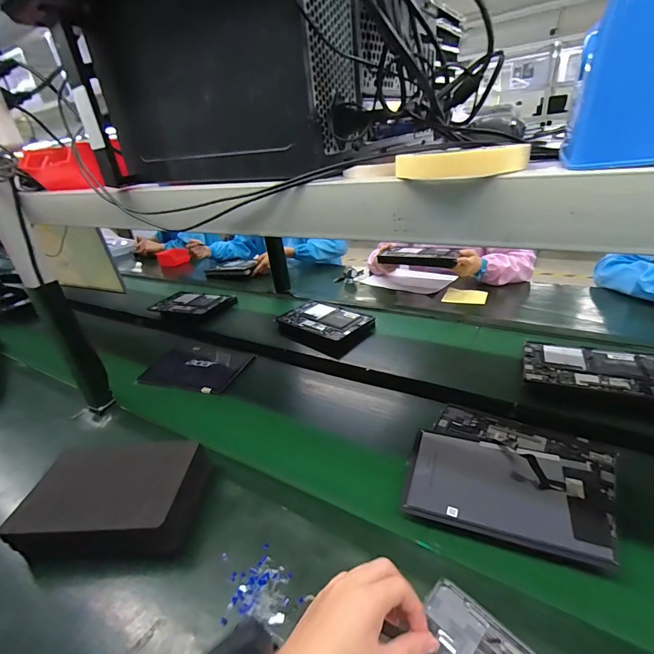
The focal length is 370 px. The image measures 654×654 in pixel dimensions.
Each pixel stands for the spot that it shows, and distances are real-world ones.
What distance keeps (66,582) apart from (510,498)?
629 millimetres

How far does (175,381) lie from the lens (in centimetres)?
98.7

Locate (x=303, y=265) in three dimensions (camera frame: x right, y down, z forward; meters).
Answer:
(-0.102, -0.273, 1.644)

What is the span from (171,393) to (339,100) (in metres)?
0.744

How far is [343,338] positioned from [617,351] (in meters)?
0.600

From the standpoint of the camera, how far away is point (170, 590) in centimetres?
48.6

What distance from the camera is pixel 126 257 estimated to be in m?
2.122

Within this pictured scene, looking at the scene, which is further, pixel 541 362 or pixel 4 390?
pixel 4 390

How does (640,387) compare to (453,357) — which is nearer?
(640,387)

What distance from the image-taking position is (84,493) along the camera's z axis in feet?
1.826

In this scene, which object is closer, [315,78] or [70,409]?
[315,78]

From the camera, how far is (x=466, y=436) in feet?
2.015

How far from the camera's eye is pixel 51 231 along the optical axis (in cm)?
100.7

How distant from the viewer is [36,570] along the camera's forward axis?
52.8 cm

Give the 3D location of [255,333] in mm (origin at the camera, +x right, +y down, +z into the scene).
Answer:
(-262, 23, 1349)

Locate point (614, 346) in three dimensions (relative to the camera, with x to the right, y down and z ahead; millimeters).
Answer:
(628, 43, 809)

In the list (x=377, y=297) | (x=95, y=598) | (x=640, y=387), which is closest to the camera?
(x=95, y=598)

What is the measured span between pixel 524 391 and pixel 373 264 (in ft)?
2.540

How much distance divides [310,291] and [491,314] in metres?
0.674

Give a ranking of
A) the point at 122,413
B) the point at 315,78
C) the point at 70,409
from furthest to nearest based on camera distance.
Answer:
the point at 70,409, the point at 122,413, the point at 315,78

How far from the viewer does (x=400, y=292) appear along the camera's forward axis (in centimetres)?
138.8

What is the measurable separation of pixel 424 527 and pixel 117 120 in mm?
646

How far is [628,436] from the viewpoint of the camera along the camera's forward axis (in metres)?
0.634
